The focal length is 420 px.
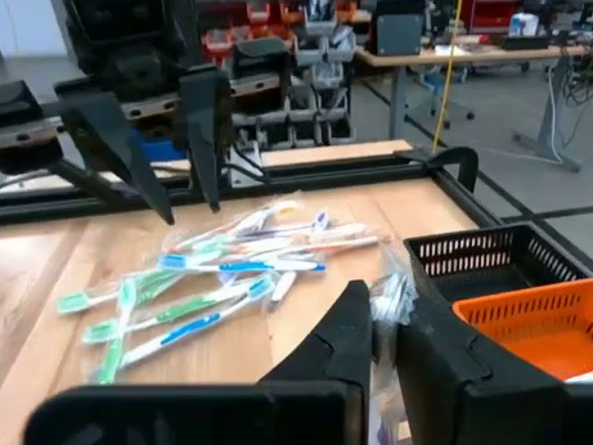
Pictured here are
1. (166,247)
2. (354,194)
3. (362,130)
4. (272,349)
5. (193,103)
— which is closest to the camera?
(193,103)

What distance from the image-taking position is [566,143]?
9.167 ft

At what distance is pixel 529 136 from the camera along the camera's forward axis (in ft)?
10.236

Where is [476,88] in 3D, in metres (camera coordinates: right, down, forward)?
(2.015, -1.505, 4.478)

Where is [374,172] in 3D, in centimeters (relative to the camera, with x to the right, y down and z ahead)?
(13.1, -8.2, 68.0)

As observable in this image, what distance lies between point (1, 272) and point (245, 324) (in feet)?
1.062

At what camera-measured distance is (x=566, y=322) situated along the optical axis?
370 millimetres

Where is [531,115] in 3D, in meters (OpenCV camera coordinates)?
(2.163, -0.989, 3.620)

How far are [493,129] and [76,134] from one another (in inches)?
144.10

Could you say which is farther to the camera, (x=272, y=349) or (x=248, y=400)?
(x=272, y=349)

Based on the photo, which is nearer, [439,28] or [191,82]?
[191,82]

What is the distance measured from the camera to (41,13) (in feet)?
15.287

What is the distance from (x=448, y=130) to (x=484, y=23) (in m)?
1.951

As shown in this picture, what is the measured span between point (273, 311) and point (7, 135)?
0.277m

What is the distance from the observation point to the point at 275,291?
46.0 cm

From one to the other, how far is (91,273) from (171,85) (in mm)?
341

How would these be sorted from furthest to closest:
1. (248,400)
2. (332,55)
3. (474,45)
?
1. (474,45)
2. (332,55)
3. (248,400)

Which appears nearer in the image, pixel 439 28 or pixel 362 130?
pixel 439 28

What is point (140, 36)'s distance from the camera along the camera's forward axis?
24.7 cm

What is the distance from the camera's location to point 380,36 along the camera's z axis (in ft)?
6.712

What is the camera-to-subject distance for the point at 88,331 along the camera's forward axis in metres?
0.434

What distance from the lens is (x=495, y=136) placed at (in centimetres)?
320.7

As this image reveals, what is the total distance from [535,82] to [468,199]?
16.211 ft
